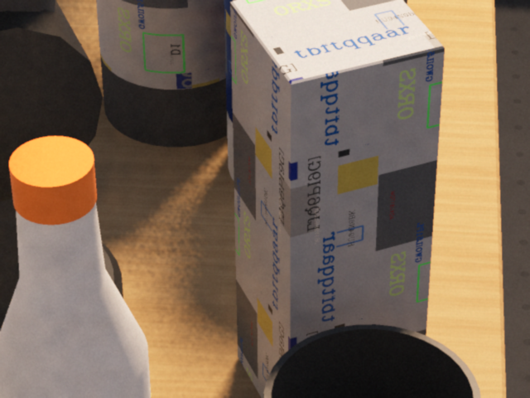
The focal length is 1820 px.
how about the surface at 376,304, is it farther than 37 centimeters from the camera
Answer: yep
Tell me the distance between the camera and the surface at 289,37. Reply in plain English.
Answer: It's 75.2 centimeters away.
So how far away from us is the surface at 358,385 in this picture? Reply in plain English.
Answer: The camera is 79.1 centimeters from the surface at 358,385.
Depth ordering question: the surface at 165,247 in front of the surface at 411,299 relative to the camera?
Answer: nope
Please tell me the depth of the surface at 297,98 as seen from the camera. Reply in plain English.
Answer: 73.2 centimeters or so.
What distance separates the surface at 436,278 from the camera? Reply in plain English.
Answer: Estimated at 94.9 centimeters.
